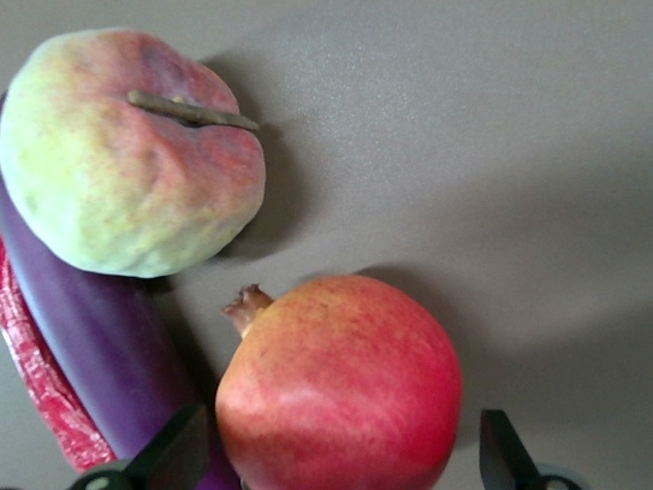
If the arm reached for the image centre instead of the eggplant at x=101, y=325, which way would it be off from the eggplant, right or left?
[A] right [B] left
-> A
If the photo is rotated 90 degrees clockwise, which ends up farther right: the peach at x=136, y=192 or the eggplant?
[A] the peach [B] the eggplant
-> A
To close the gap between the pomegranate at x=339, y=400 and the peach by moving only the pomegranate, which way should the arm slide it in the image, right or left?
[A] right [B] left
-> B
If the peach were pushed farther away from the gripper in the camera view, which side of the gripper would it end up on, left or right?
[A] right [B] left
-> B
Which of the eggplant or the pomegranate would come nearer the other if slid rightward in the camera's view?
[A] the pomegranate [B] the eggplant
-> B
